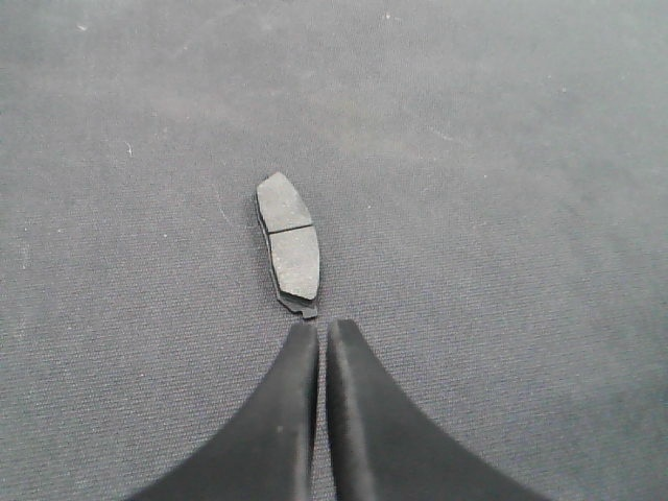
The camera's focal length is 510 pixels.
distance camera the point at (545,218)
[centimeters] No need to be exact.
40 centimeters
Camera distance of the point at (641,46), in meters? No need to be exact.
0.53 meters
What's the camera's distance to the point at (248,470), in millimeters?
63 millimeters
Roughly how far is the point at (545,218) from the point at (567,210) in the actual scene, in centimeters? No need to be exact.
2 centimeters
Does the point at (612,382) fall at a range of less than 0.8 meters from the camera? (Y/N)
Y
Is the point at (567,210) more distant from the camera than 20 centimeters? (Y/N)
Y
